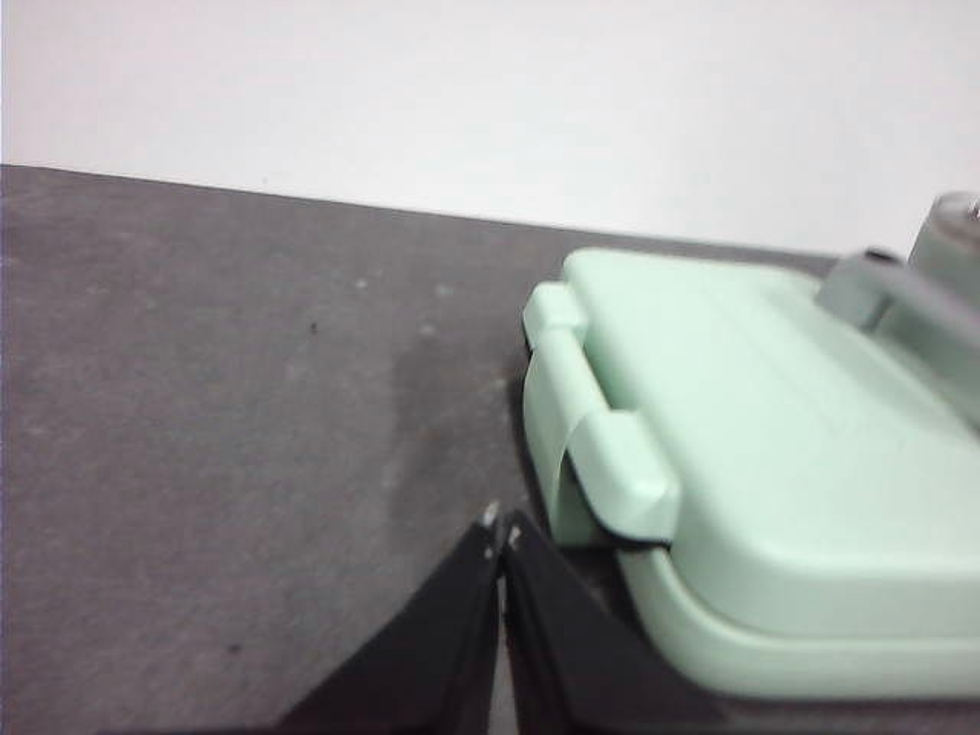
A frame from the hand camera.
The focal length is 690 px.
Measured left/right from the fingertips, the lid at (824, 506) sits 10.6 cm to the right.
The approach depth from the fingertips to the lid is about 9.5 cm.
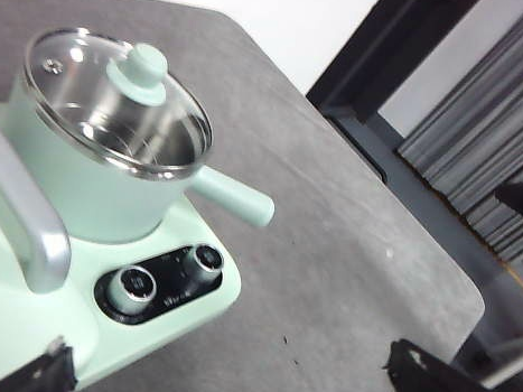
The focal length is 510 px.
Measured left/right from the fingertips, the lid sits 9.8 cm to the left.
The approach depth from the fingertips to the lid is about 29.7 cm.
